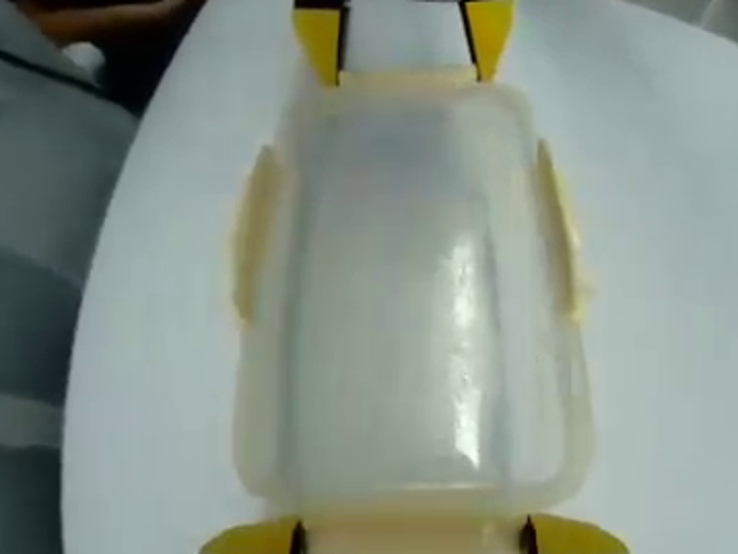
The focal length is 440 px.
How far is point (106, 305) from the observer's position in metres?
0.228

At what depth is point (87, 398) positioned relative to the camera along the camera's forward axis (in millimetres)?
203

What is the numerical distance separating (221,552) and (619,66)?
1.474 feet

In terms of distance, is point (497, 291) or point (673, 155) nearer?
point (497, 291)

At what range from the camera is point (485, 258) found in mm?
187

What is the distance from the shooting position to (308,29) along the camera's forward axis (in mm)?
165

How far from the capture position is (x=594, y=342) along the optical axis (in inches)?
8.42

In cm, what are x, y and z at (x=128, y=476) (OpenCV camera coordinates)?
(-12.8, 10.0, 18.6)

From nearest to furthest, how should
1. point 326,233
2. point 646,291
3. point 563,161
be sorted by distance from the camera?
point 326,233
point 646,291
point 563,161

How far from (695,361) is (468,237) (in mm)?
167

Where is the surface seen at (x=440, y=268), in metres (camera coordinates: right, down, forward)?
(0.031, -0.004, 0.186)

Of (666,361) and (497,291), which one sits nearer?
(497,291)

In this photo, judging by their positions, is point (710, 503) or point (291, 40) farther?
point (291, 40)

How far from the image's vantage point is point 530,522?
9.1cm

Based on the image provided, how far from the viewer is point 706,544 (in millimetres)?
158

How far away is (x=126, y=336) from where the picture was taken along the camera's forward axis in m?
0.219

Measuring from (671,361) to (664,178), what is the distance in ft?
0.481

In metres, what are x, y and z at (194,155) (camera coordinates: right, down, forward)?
(-0.120, -0.084, 0.274)

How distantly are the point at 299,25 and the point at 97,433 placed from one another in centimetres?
22.6

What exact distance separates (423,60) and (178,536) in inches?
14.06

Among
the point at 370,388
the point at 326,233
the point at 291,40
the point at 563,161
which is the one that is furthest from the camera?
the point at 291,40

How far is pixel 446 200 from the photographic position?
0.653ft

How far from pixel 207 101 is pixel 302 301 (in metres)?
0.207
